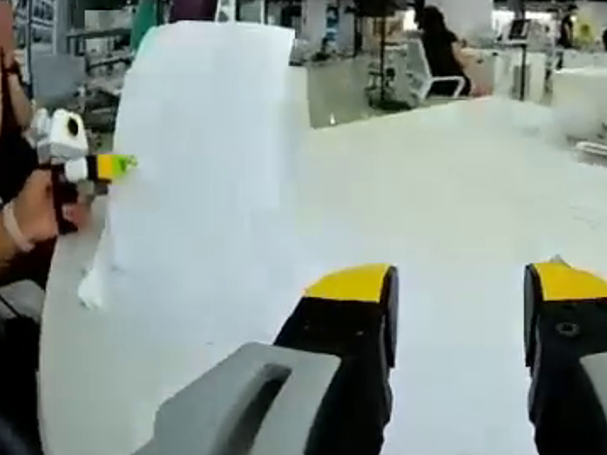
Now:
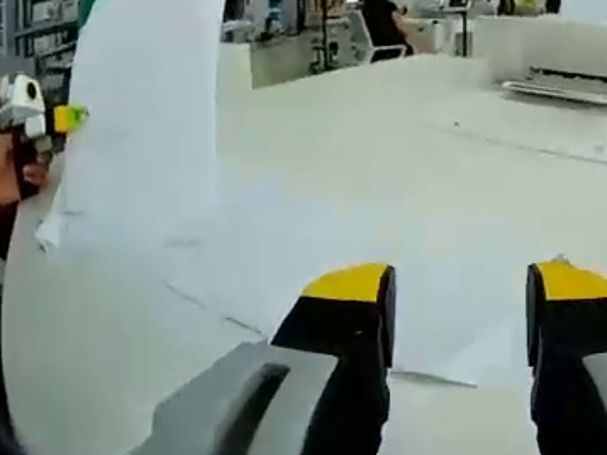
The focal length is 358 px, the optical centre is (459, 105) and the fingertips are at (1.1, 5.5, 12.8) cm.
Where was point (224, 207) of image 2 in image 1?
[271, 262]
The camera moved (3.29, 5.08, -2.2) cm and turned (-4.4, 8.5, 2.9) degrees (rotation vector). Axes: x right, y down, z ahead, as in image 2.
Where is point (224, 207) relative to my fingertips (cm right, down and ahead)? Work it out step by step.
Match in image 1: (271, 262)
Lens distortion: too large to triangulate
Depth: about 26.5 cm
Right of the camera: about -21.4 cm
Down from the camera: about 9.4 cm
From the fingertips = (right, down, depth) - fingertips = (-21.4, 9.4, 26.5) - (1.1, 5.5, 12.8) = (-22.5, 3.9, 13.7) cm
Is that point where the fingertips would close? no
